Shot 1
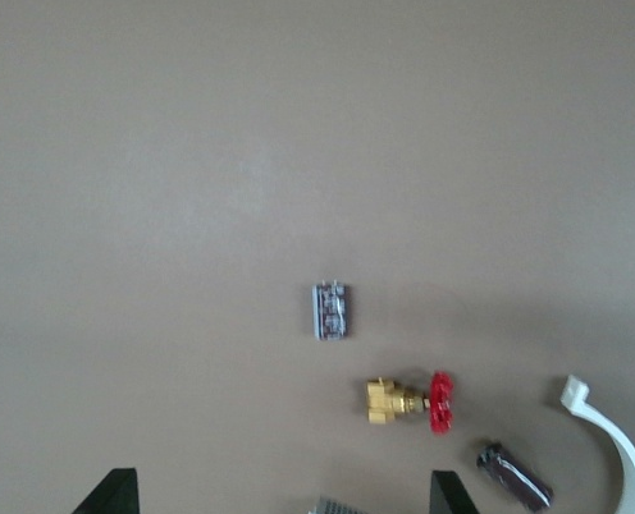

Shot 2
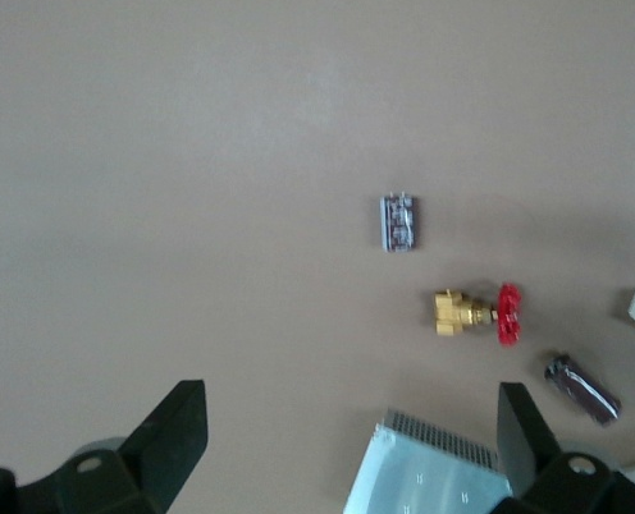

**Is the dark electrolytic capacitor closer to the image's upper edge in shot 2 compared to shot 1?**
yes

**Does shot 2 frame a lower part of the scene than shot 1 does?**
yes

